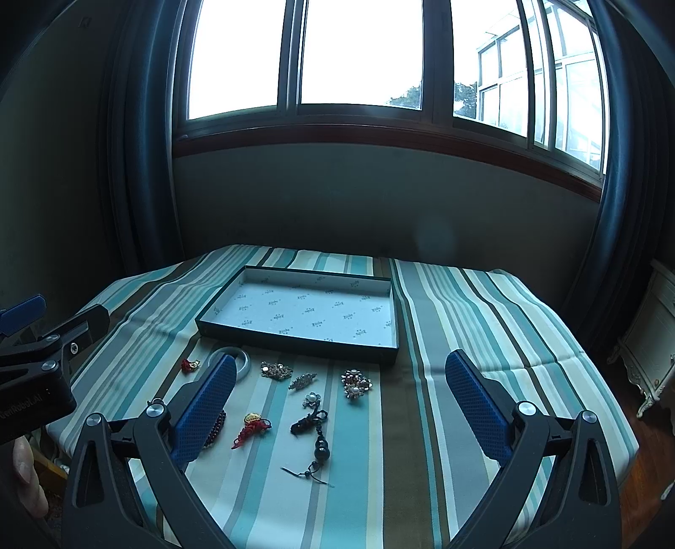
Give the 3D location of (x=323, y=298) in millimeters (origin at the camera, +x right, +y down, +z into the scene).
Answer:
(-37, 32, 523)

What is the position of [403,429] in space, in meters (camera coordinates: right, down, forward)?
(0.077, 0.179, 0.275)

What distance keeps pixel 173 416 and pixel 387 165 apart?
928 mm

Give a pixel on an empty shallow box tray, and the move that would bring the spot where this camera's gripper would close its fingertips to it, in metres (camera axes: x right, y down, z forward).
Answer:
(295, 342), offset (-0.068, 0.051, 0.242)

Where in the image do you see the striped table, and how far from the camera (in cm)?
[485, 330], 44.6 cm

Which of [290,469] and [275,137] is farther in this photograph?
[275,137]

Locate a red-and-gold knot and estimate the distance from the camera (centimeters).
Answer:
(252, 427), 26.0 centimeters

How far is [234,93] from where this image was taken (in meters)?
0.82

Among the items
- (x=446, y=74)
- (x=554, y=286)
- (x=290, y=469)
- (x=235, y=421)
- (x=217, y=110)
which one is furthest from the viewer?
(x=554, y=286)

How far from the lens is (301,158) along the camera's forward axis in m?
0.85

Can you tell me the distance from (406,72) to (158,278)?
3.808 ft

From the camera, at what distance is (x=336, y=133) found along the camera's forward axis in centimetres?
79.5

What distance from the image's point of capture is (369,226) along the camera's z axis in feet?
3.15

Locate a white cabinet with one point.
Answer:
(650, 351)

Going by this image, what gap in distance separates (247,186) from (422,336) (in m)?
0.84

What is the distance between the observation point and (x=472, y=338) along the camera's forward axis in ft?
1.39

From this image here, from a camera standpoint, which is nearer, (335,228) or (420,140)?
(420,140)

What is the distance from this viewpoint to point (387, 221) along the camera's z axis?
0.94 metres

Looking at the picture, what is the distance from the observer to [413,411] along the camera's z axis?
0.979 ft

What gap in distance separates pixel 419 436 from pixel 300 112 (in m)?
1.09

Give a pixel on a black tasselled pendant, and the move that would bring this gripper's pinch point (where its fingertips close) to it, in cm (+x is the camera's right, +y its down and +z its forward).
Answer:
[322, 452], offset (-2.2, 14.7, 10.6)

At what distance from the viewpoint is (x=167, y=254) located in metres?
0.90
